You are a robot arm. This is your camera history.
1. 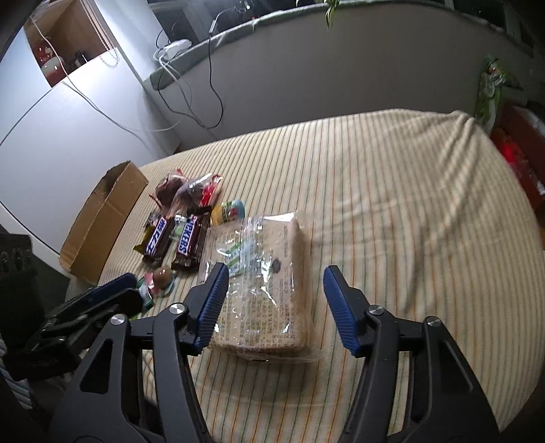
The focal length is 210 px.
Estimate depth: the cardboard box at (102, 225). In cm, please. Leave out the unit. 28.5
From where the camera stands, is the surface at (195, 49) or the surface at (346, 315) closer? surface at (346, 315)
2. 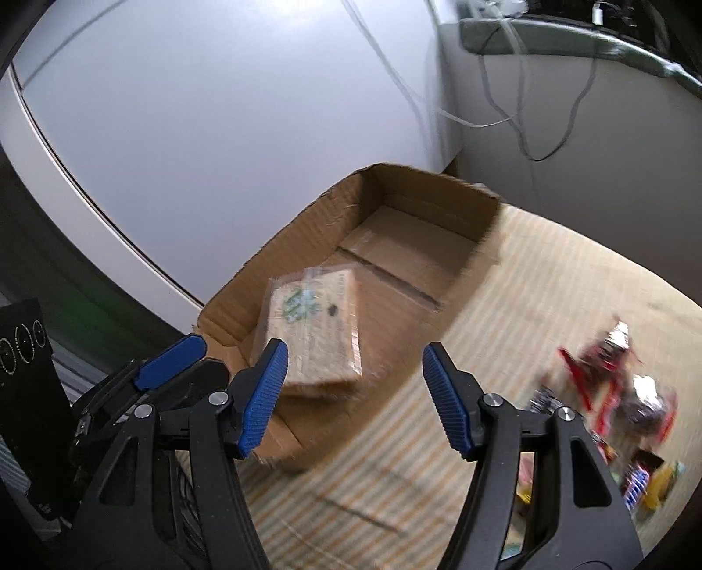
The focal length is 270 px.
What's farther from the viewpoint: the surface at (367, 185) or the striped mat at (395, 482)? surface at (367, 185)
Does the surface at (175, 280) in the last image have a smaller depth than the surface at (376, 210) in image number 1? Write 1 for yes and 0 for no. 0
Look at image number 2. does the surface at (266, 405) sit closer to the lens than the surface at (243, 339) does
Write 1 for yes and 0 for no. 1
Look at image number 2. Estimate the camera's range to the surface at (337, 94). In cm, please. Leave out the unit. 30.2
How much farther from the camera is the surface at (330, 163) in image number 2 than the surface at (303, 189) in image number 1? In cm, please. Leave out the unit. 11.9
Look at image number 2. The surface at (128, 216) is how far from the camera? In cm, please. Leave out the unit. 19.0
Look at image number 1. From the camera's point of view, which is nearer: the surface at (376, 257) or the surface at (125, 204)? surface at (376, 257)
